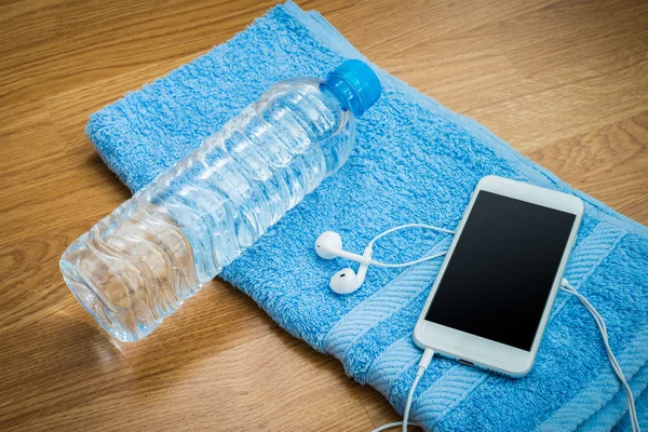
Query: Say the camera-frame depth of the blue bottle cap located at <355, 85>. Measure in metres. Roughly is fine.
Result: 0.70 metres or so.
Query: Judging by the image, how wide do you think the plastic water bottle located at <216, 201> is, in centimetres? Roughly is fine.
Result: Looks like 7 centimetres.
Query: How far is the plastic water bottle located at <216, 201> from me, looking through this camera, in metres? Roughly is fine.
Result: About 0.70 metres from the camera.
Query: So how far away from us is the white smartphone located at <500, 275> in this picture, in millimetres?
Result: It's 668 millimetres away.
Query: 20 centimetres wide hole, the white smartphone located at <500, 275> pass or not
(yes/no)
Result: Yes.
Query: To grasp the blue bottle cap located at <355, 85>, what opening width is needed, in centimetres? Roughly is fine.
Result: I'd say 3 centimetres.
